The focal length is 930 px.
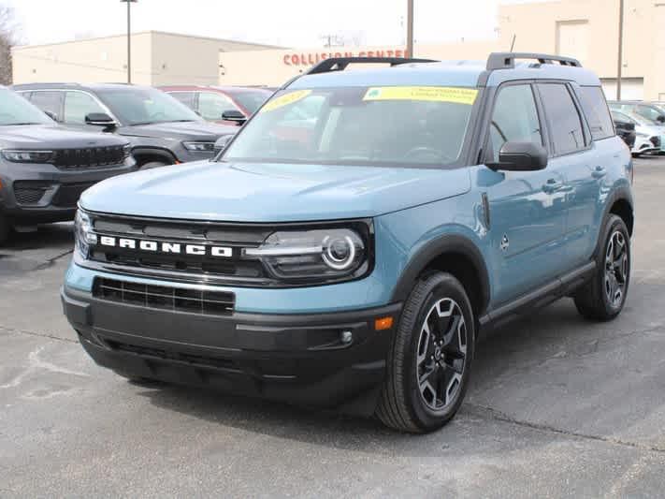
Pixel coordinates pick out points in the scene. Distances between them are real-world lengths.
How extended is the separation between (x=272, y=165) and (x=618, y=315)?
3.24 m

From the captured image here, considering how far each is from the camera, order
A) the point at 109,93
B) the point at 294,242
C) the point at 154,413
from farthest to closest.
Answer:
the point at 109,93
the point at 154,413
the point at 294,242

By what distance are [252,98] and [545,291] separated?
10947mm

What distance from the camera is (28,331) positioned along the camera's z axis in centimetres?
651

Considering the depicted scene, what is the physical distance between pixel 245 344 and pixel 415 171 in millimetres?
1388

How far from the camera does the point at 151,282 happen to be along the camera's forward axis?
4211mm

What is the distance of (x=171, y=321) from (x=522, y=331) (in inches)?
126

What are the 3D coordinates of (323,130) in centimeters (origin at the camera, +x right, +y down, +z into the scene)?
(-6, -70, 552)

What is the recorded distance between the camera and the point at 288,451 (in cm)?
427

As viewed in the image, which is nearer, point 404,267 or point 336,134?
point 404,267

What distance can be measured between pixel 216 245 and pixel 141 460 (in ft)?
3.36

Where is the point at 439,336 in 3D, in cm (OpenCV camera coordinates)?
(52, 42, 455)

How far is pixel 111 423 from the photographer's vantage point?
15.3 feet

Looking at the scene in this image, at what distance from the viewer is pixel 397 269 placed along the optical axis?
4.17 m

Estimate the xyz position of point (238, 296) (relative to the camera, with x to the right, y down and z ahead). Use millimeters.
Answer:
(-407, 202, 4018)

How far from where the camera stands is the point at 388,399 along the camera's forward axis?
4.27 m

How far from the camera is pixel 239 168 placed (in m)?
5.12

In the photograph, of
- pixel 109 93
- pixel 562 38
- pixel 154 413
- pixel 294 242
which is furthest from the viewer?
pixel 562 38

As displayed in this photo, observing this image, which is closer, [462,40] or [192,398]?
[192,398]

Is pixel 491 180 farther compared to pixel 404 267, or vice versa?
pixel 491 180

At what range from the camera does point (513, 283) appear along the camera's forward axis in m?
5.26

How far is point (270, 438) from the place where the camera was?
14.6ft

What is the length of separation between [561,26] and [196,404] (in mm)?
63806
